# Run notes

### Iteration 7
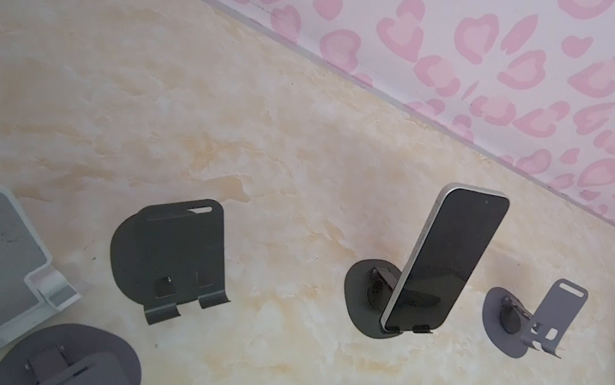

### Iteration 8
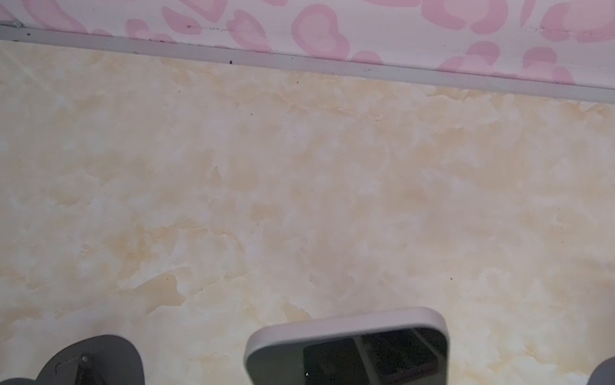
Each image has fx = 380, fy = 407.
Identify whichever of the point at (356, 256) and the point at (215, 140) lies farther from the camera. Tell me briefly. The point at (215, 140).
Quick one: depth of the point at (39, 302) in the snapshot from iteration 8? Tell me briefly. Around 0.345 m.
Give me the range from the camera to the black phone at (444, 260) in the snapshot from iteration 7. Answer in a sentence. That's 0.305 m.
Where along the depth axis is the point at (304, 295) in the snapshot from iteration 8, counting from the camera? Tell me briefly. About 0.300 m.
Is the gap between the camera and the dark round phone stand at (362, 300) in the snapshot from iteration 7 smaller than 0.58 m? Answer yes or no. Yes.
